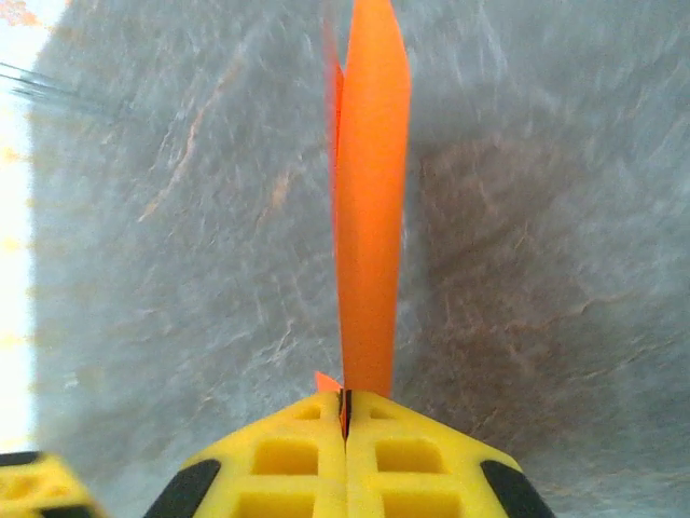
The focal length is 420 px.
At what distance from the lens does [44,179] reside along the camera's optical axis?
0.566 metres

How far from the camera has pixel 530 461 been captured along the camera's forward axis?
14.4 centimetres

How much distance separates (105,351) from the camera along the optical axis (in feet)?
1.319

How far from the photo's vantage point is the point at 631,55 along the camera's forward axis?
5.05 inches

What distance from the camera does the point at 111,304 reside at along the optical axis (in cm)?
39.5

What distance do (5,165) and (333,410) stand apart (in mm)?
785

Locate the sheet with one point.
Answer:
(370, 216)

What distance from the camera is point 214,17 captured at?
29.0 centimetres

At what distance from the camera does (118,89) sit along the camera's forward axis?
1.321ft

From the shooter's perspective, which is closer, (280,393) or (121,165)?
(280,393)

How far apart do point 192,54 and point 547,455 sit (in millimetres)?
328

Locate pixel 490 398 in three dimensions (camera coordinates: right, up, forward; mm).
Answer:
(52, -53, 154)

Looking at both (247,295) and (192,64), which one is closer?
(247,295)

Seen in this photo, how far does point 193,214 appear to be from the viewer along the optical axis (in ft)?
0.982

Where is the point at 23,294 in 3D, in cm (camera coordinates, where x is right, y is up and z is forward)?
(-48.4, -5.7, 62.0)

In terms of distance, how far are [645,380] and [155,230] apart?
329mm

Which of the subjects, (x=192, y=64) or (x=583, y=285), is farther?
(x=192, y=64)

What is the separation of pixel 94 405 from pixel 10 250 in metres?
0.361
